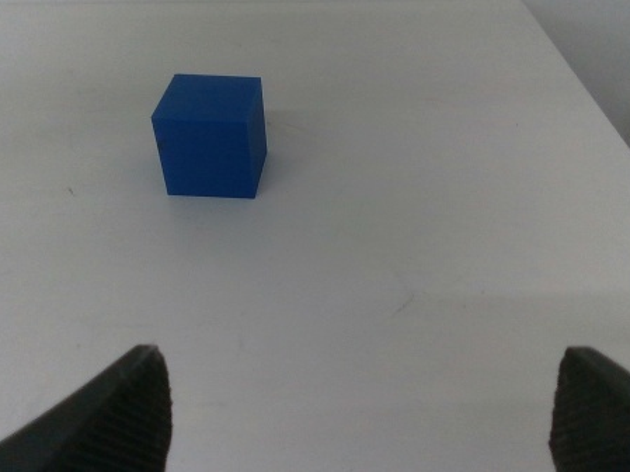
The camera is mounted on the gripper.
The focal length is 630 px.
How do I reposition the tool tip sideways and up or down so it's aimed at the blue cube?
(1) right by 7.1 centimetres; up by 0.7 centimetres
(2) left by 7.1 centimetres; up by 0.7 centimetres
Answer: 2
9 centimetres forward along the gripper axis — would that still leave it short of the blue cube?
(1) No
(2) Yes
Answer: 2
